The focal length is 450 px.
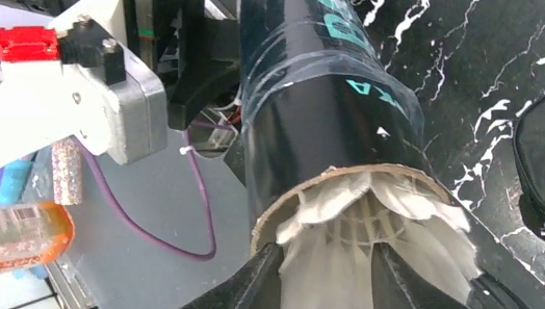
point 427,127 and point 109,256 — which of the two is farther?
point 109,256

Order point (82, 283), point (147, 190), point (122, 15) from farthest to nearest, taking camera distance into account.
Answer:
point (82, 283), point (147, 190), point (122, 15)

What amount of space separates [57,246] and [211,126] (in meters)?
0.384

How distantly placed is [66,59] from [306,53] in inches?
3.54

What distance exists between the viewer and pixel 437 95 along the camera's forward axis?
0.364 metres

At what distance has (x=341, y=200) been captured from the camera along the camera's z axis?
0.128 m

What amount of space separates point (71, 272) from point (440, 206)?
77.9 centimetres

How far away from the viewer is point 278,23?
204mm

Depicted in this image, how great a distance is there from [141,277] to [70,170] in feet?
0.667

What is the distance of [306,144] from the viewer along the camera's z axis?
13.8 cm

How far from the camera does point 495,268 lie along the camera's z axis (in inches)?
13.36

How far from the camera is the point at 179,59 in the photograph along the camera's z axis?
284 mm

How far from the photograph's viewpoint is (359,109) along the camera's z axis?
0.143 m

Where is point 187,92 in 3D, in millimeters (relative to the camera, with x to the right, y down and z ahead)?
(-48, -35, 272)

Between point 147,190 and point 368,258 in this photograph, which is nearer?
point 368,258

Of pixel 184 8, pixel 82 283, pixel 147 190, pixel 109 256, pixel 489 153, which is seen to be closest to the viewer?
pixel 184 8

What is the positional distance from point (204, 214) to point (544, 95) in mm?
394

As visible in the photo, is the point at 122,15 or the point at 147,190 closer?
the point at 122,15

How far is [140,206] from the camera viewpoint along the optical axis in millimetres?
644

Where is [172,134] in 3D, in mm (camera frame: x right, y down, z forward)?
(-123, -23, 591)

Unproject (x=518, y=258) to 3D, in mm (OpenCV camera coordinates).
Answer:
(192, 81, 324)

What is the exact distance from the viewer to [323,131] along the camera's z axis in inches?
5.44

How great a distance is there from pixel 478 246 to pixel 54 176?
622mm
